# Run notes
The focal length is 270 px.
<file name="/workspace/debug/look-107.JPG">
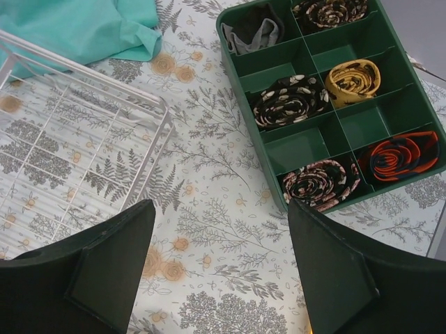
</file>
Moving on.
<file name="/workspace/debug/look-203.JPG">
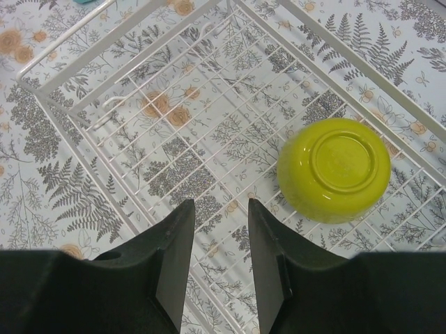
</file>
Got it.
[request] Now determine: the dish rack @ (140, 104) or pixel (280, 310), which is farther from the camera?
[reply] the dish rack @ (140, 104)
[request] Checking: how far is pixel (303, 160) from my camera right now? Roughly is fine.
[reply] 253 millimeters
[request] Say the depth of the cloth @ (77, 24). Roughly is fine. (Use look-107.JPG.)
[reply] 435 millimeters
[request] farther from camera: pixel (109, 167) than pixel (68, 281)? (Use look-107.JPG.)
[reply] yes
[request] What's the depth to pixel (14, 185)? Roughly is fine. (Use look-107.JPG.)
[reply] 412 millimeters
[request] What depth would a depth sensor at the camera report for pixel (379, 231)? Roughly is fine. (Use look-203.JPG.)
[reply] 320 millimeters
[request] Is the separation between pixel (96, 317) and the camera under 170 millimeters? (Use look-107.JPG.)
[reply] yes
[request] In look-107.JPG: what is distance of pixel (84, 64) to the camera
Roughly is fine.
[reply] 438 millimeters
